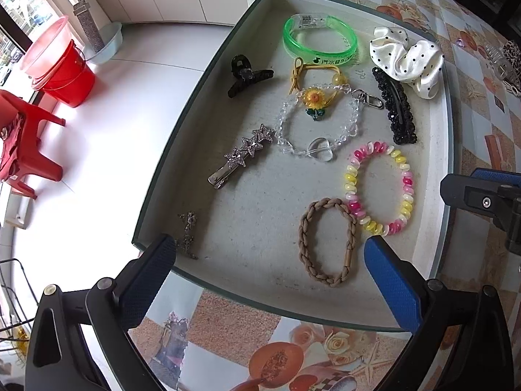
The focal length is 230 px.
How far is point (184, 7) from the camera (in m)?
0.815
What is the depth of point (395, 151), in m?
0.164
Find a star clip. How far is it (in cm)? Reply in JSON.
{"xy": [242, 153], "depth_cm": 16.6}
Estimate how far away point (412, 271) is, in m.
0.071
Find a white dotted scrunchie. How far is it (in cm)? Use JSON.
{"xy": [409, 60], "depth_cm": 15.3}
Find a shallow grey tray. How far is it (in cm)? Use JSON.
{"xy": [433, 148], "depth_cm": 16.9}
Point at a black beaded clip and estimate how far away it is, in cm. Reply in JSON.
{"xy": [396, 108], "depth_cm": 17.5}
